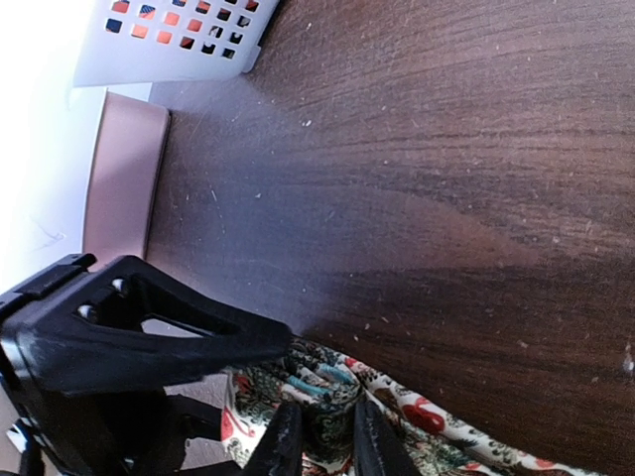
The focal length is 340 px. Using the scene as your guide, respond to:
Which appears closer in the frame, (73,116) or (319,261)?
(319,261)

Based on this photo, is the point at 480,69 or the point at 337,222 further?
the point at 337,222

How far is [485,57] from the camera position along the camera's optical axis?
0.260 feet

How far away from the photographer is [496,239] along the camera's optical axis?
7.7 centimetres

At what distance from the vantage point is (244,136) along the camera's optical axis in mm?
189

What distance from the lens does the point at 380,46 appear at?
11.1 centimetres

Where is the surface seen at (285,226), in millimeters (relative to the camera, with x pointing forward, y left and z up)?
(148, 16, 4)

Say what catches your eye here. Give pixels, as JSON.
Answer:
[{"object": "tie", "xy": [447, 437]}]

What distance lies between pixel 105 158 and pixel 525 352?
386 mm

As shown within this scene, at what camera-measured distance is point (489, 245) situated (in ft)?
0.26

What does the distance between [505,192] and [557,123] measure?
0.89 inches

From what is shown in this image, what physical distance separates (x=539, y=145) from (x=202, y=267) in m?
0.21

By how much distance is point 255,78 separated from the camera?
0.19 m

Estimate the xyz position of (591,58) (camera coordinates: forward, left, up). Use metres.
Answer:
(0.056, -0.066, 0.044)

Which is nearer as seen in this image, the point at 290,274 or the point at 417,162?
the point at 417,162

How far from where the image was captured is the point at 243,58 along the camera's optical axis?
0.18 metres

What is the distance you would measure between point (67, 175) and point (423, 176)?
2.146ft

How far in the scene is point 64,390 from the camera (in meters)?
0.07
